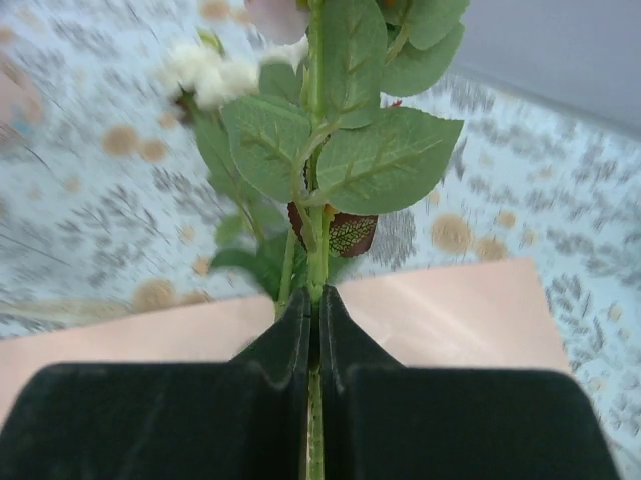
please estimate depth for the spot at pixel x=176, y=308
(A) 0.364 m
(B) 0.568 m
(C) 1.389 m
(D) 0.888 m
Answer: (A) 0.364 m
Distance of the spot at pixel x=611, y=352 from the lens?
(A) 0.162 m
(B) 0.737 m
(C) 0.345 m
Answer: (C) 0.345 m
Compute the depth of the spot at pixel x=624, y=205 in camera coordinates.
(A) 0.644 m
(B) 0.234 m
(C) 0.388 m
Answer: (C) 0.388 m
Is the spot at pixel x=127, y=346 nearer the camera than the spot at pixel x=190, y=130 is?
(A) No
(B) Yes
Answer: (B) Yes
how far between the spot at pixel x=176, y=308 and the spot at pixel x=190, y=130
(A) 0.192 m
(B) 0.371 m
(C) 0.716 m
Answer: (A) 0.192 m
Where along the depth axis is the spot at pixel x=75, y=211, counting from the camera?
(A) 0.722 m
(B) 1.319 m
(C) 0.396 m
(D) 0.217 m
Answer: (C) 0.396 m
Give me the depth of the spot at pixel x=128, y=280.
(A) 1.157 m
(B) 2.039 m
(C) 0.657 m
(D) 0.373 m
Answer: (D) 0.373 m
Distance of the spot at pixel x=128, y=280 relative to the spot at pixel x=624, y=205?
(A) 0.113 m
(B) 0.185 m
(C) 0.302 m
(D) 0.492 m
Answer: (D) 0.492 m
